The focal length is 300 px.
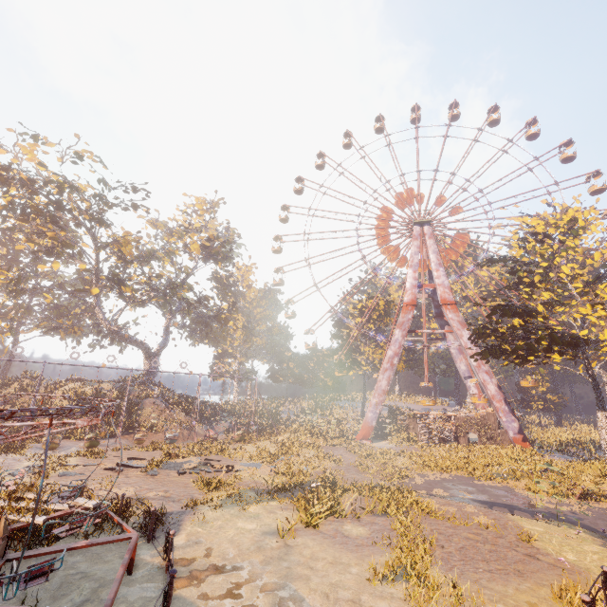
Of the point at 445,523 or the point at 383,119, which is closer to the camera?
the point at 445,523

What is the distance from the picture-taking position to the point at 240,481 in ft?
50.8

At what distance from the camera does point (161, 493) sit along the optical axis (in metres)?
13.2

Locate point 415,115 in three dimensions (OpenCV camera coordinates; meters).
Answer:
(18.10, -30.32, 48.88)

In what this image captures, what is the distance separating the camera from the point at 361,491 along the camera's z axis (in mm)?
14875

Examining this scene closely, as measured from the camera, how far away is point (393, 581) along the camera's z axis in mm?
7734

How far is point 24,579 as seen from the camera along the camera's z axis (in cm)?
503

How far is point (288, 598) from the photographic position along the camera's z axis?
7.20 m

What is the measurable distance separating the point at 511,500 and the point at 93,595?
19.5m

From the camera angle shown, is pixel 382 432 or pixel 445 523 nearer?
pixel 445 523

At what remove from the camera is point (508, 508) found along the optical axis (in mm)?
15422

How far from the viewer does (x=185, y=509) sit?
37.6ft

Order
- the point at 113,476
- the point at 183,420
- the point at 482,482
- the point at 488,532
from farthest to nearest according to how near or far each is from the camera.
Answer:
1. the point at 183,420
2. the point at 482,482
3. the point at 113,476
4. the point at 488,532

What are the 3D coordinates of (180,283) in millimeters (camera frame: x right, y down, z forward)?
(-14417, -2394, 35625)

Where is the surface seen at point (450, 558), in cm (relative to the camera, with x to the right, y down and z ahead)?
(452, 785, 936)

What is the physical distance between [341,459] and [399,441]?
11.3 meters

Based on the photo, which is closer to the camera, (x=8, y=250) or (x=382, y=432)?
(x=382, y=432)

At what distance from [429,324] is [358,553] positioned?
190 ft

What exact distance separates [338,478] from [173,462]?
35.0 ft

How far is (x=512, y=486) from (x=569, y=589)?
48.5ft

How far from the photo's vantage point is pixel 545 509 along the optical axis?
15.6 m

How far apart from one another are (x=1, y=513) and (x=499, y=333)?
94.7 feet

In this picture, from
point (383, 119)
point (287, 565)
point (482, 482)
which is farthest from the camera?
point (383, 119)
